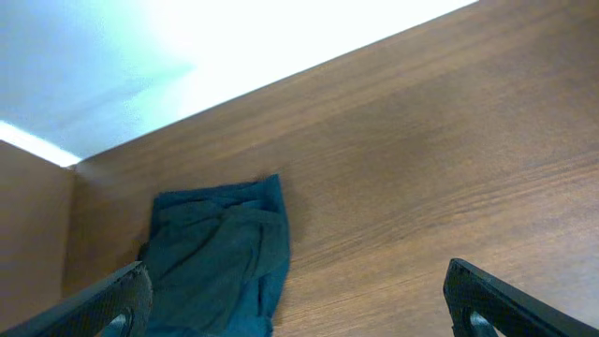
Operator: what is distance of the folded dark blue garment seen at (220,257) to the camera
Reply in plain English.
Robot: The camera sees the folded dark blue garment seen at (220,257) at a depth of 46.7 centimetres.
Operator: When you look at this picture and think about how far things are from the camera, which would you say is nearer, the spot at (143,208) or the spot at (514,107)? Reply in plain English.
Robot: Of the spot at (143,208) and the spot at (514,107), nearest the camera position is the spot at (514,107).
Operator: What distance is the spot at (270,36) from the camera at? Reply in plain English.
Robot: The camera sees the spot at (270,36) at a depth of 59.8 centimetres.
Operator: depth of the spot at (276,241)
Reply in plain English.
Robot: The estimated depth of the spot at (276,241) from the camera is 49.9 centimetres.
Operator: need distance the spot at (413,282) to the folded dark blue garment seen at (220,257)
Reply in plain English.
Robot: The 3D distance between the spot at (413,282) and the folded dark blue garment seen at (220,257) comes to 29.7 centimetres.
Operator: how far away is the spot at (457,241) from the camera in this shot
Reply in plain English.
Robot: The spot at (457,241) sits 46.8 centimetres from the camera.
